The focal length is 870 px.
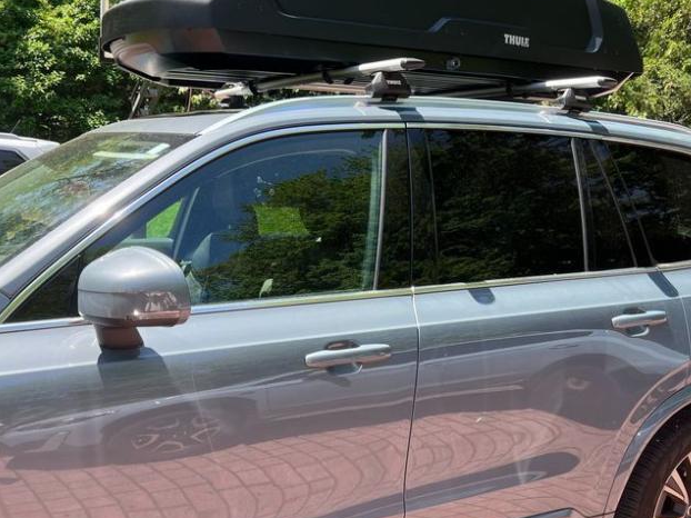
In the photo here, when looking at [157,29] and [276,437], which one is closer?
[276,437]

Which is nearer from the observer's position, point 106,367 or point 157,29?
point 106,367

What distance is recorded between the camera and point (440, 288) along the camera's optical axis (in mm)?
2771

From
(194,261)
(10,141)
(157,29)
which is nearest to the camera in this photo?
(194,261)

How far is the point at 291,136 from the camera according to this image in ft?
8.63

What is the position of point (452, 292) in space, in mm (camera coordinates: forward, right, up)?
(2786, 340, -109)

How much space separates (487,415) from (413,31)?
148 centimetres

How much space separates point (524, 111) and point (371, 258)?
91cm

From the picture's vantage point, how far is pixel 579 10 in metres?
3.85

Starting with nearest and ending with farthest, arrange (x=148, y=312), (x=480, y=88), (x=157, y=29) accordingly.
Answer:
(x=148, y=312) < (x=157, y=29) < (x=480, y=88)

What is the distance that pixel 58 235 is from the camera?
2.24 metres

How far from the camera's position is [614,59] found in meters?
3.89

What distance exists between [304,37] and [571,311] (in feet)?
4.31

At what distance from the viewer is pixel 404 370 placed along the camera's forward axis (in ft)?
8.42

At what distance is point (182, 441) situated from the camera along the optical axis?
2.19 m

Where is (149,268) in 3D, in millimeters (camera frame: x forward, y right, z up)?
(2026, -462, -22)

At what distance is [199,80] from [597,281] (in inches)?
68.5

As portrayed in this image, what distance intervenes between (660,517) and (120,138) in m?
2.39

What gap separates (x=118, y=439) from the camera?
2110 millimetres

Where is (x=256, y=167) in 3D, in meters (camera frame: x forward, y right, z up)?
(2.56, -0.26, 0.27)

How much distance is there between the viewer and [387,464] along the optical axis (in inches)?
100

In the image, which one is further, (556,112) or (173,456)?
(556,112)

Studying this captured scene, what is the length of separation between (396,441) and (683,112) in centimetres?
1697
